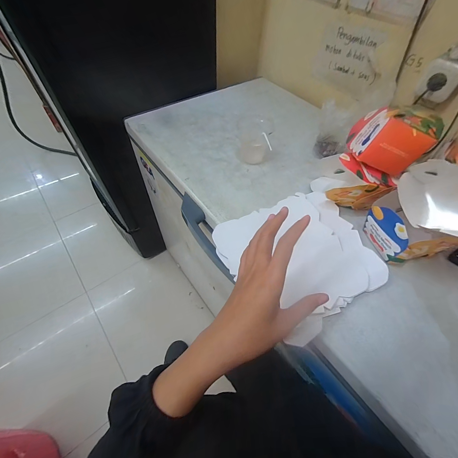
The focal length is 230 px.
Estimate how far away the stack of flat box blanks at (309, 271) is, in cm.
46.3
